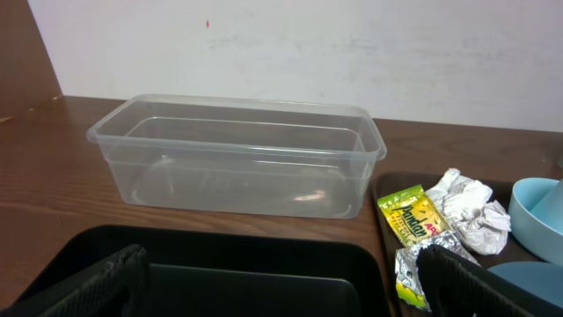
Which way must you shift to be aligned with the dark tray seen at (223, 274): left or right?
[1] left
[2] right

1

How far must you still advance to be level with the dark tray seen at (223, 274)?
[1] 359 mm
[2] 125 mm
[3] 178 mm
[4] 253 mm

2

